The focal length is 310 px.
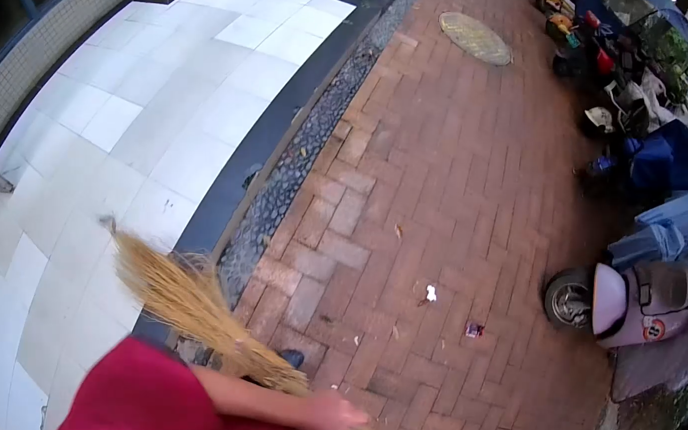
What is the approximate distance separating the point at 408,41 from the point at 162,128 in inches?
66.22

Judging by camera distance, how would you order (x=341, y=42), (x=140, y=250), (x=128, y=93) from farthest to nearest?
(x=341, y=42) > (x=128, y=93) > (x=140, y=250)

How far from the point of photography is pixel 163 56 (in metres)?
1.28

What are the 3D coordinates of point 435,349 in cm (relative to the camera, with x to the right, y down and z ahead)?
(42.1, 60.5, 125.2)

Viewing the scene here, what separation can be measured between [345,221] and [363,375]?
2.229 ft

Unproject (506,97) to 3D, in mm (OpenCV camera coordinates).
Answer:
(1192, -865, 1899)

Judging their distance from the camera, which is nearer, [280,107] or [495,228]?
[280,107]

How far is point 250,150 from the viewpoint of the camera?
4.063 ft

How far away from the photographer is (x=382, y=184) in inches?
57.42

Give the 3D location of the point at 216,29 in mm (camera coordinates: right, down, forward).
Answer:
(-716, -1082, 1424)

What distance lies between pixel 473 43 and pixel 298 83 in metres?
1.62

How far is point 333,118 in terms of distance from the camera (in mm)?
1566

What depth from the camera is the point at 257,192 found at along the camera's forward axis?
1.31 m

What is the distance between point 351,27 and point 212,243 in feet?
5.09

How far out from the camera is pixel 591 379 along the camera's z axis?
1.24 m

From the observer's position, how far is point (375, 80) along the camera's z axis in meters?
1.69

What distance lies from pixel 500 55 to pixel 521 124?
0.78m

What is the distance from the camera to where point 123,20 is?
1416mm

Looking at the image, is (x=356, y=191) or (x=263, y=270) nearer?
(x=263, y=270)

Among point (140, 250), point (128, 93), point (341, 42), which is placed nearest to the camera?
point (140, 250)

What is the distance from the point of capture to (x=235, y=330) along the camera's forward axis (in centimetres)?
63.5

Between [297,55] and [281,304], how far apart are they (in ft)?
4.07

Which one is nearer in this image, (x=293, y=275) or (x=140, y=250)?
(x=140, y=250)
